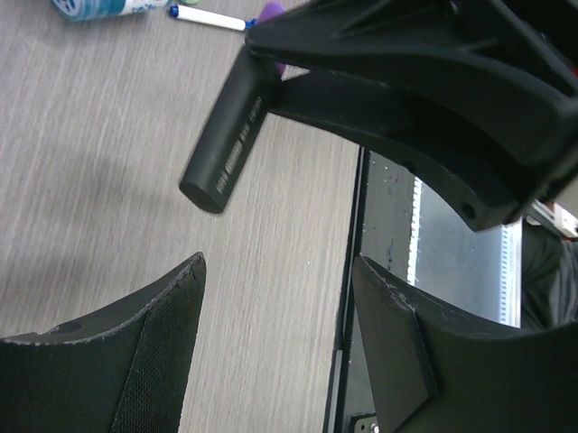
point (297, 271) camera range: 37 centimeters
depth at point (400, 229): 50 centimeters
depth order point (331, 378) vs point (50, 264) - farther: Point (331, 378)
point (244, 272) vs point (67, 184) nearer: Point (67, 184)
